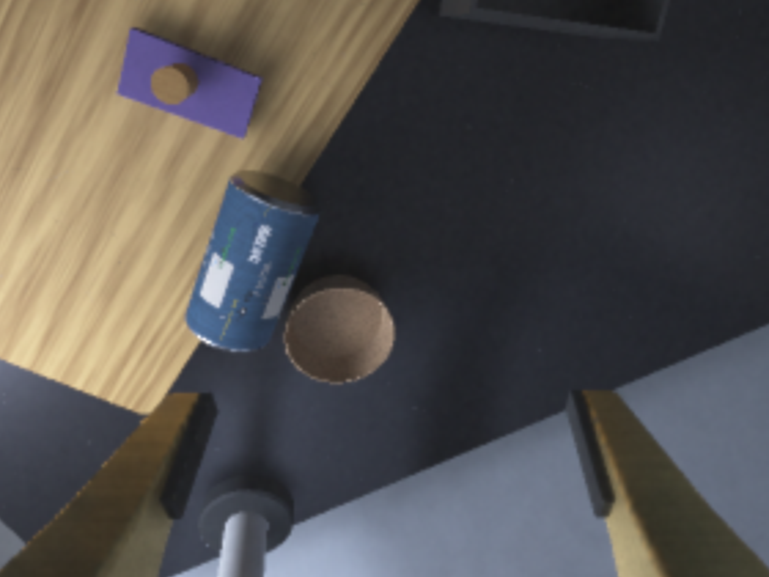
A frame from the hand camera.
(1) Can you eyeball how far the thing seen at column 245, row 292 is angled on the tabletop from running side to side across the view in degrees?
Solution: 67°
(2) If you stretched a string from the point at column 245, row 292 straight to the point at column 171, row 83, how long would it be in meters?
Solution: 0.140m
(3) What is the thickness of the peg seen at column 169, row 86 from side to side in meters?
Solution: 0.022m
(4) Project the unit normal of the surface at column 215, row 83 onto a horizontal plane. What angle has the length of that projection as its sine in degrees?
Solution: 0°
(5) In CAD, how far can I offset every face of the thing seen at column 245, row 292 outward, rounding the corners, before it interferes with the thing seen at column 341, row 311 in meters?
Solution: 0.008m
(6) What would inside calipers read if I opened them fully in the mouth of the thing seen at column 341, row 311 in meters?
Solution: 0.086m
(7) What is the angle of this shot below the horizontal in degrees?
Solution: 64°
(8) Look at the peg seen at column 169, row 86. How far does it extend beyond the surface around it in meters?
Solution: 0.039m
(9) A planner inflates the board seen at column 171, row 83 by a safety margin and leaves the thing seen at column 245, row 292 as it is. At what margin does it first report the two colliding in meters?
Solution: 0.021m
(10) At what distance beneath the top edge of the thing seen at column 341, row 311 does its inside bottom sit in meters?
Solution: 0.033m
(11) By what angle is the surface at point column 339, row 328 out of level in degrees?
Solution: 0°
